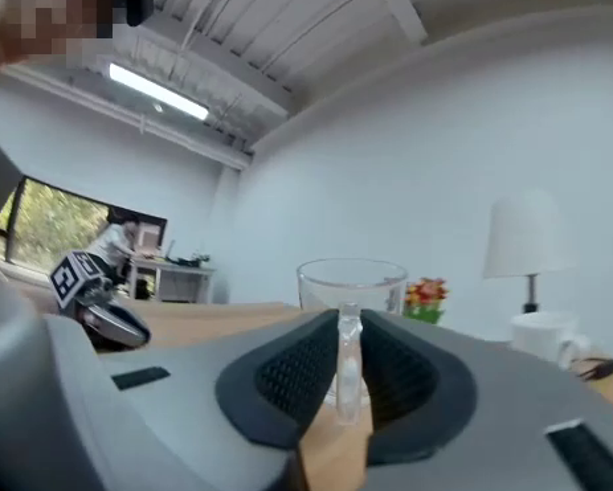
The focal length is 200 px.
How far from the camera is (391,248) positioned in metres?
1.148

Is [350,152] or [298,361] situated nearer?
[298,361]

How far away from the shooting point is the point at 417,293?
0.430 m

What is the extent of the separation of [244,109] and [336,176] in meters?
2.064

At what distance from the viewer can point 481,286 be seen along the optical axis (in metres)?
0.753

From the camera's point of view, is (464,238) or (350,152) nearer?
(464,238)

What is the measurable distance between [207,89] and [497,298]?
359.1 cm

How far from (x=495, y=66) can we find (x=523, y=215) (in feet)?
4.540

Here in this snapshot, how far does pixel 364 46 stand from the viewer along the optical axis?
126.4 cm

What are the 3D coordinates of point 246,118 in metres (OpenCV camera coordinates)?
(-1.003, -1.913, 2.708)

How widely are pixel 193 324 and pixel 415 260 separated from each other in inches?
41.66

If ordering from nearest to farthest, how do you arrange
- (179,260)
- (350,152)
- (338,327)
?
(338,327)
(350,152)
(179,260)

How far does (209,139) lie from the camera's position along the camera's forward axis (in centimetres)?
272.9

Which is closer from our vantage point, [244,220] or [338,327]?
[338,327]

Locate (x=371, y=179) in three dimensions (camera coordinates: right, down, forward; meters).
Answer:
(0.454, -0.467, 1.300)

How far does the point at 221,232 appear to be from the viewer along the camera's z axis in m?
3.174

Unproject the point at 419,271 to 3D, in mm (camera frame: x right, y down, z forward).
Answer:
(619, 168, 1008)

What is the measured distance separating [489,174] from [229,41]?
2.644 meters

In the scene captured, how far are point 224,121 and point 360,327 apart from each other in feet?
12.007

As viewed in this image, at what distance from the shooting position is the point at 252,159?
118.79 inches

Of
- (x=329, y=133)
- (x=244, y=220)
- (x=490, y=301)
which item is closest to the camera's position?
(x=490, y=301)

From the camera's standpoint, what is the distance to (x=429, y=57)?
0.937m

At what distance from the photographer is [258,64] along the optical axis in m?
1.707
